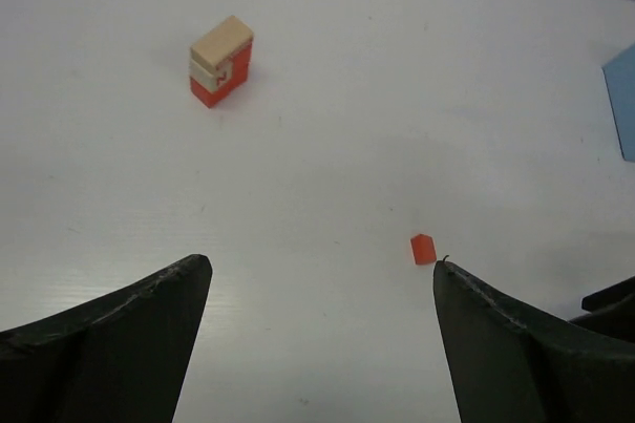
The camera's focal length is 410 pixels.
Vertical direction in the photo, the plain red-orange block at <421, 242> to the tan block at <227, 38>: up.
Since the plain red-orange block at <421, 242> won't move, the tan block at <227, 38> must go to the right in the image to meet it.
